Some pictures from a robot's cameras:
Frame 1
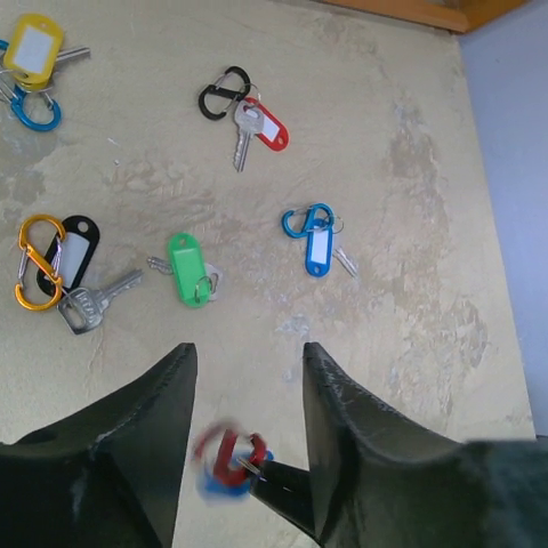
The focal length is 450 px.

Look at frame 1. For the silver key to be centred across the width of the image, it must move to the right.
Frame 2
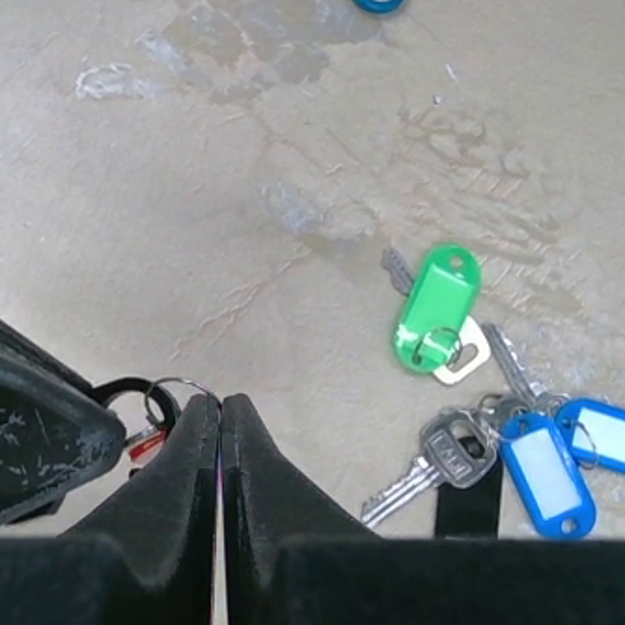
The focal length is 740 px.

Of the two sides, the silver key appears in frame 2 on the right.
